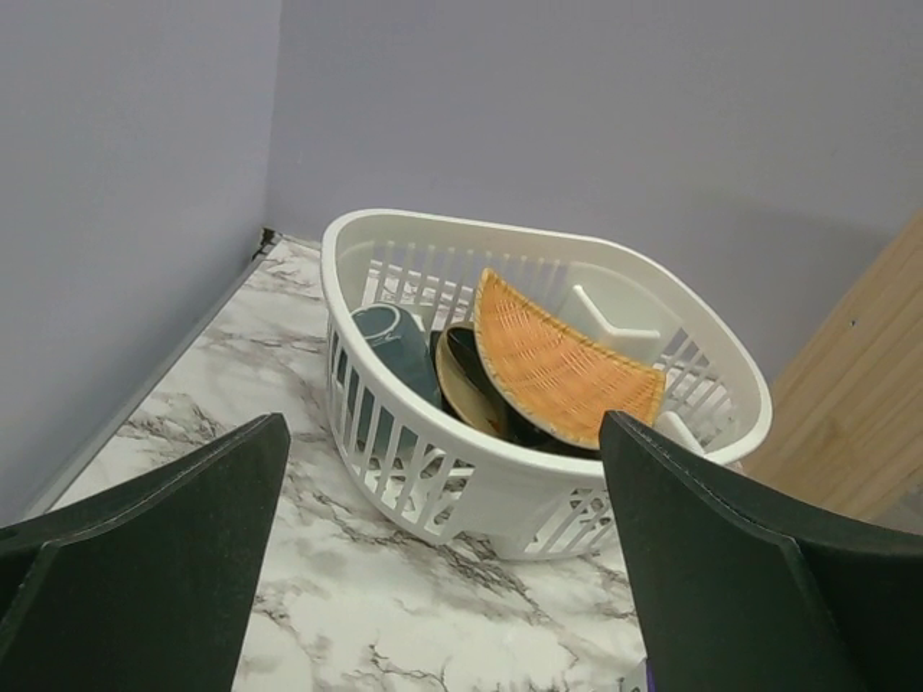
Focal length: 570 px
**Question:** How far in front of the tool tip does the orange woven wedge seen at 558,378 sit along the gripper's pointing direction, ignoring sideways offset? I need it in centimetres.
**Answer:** 27 cm

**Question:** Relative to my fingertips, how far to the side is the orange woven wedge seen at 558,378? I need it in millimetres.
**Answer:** Right: 103 mm

